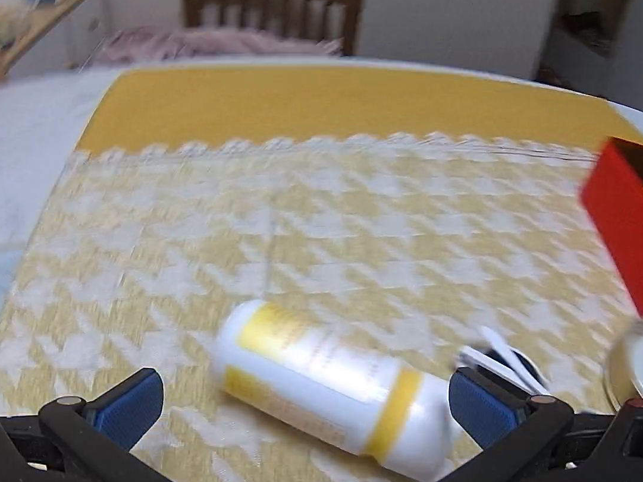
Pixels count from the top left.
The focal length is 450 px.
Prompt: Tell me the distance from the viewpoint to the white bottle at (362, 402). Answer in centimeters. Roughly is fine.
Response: 17 cm.

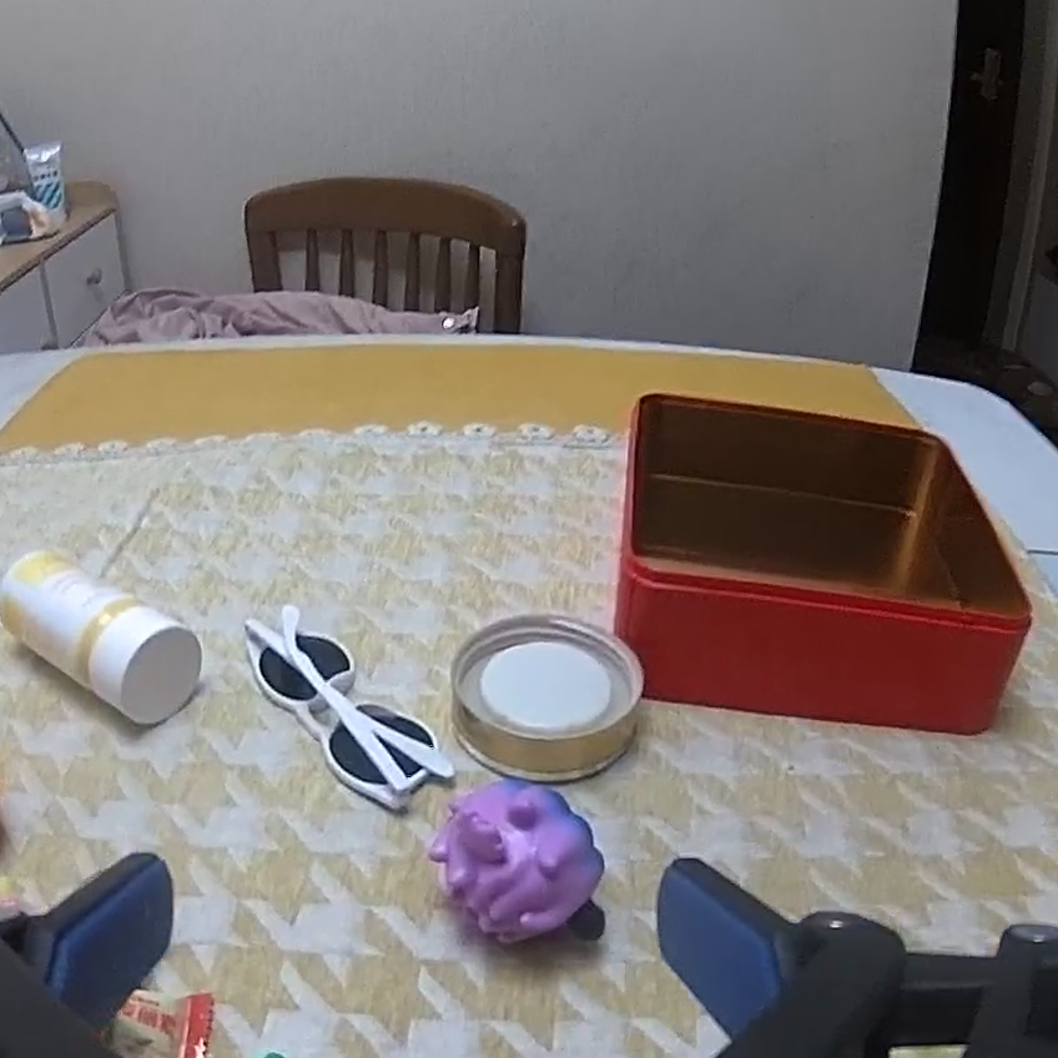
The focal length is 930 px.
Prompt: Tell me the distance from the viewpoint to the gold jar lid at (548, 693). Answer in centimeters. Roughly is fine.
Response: 37 cm.

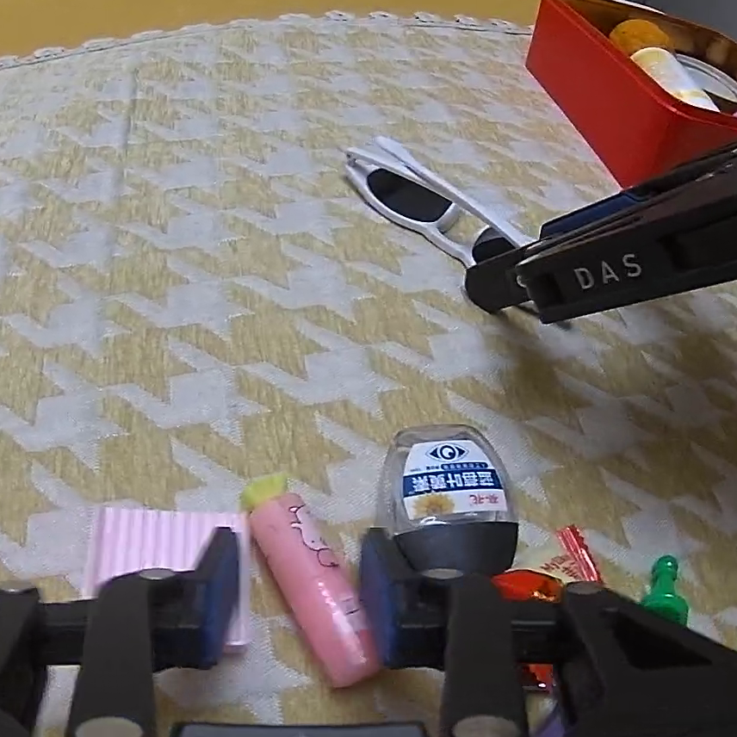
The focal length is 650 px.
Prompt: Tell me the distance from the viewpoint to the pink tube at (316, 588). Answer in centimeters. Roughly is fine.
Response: 15 cm.

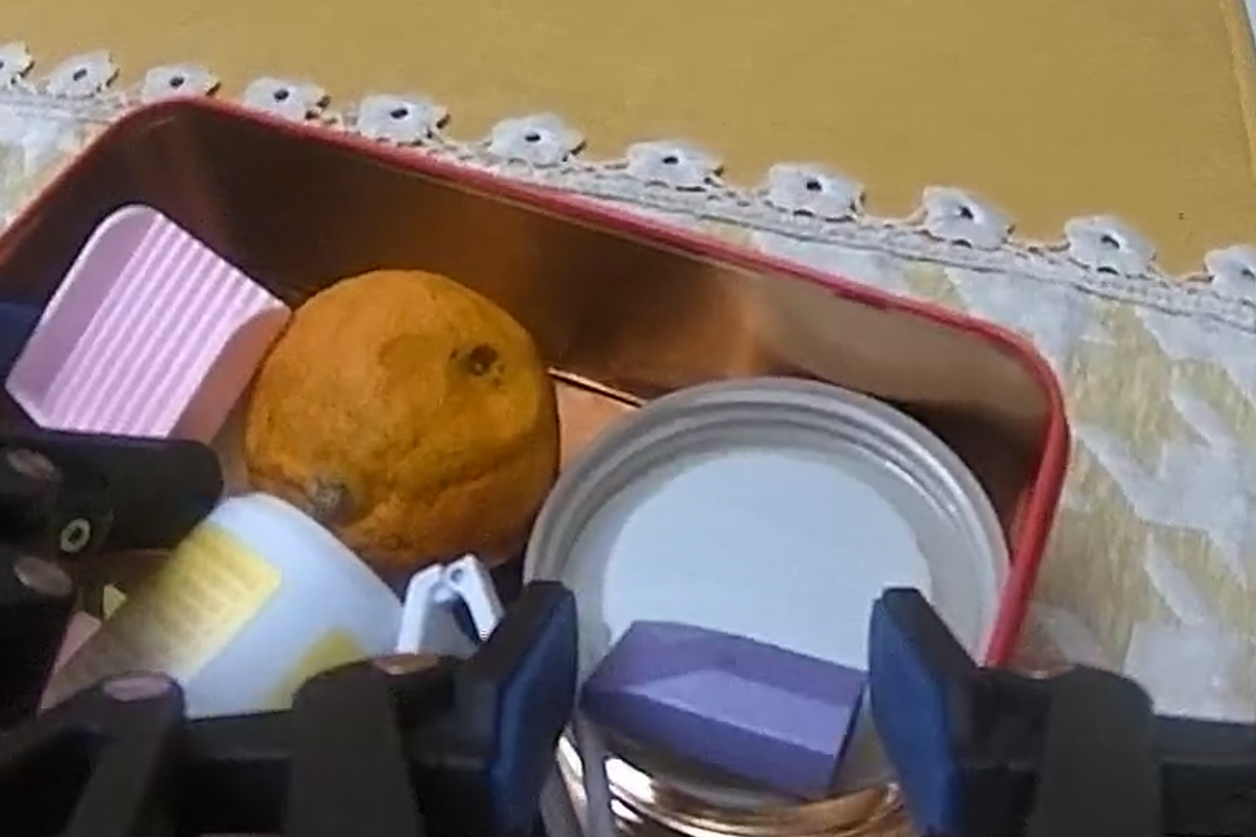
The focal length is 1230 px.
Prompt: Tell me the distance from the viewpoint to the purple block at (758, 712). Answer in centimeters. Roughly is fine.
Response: 16 cm.

